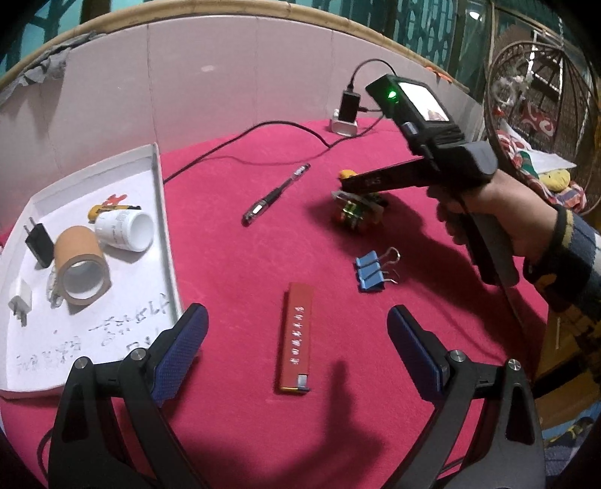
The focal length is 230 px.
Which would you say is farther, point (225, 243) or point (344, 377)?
point (225, 243)

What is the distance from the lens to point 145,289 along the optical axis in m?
0.155

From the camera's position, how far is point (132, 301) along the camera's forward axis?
14.5cm

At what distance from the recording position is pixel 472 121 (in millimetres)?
1302

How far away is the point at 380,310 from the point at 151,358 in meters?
0.160

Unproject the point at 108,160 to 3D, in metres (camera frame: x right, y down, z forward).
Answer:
(-0.277, -0.126, 0.238)

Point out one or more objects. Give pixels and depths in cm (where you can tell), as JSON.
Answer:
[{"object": "black plug", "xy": [40, 245]}, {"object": "red lighter", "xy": [296, 354], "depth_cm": 13.3}, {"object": "black charger", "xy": [349, 105], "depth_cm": 40.4}, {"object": "white bottle", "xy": [126, 230], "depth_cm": 15.2}, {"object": "pink counter", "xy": [233, 241], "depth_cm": 20.9}, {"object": "small white plug", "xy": [19, 306]}]

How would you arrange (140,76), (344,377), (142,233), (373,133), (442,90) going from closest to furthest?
(344,377), (142,233), (140,76), (373,133), (442,90)

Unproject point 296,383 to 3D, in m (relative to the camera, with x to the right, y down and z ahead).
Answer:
(0.000, 0.080, 0.120)

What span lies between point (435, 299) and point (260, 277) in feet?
0.516

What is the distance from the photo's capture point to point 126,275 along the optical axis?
0.524 ft

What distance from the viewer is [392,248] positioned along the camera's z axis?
216 millimetres

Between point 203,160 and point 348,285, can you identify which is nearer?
point 348,285

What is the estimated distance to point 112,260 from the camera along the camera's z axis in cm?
16.7

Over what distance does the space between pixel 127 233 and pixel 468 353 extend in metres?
0.303

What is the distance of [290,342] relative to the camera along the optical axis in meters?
0.138

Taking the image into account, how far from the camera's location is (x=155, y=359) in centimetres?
6.4

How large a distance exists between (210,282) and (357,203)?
0.160 metres
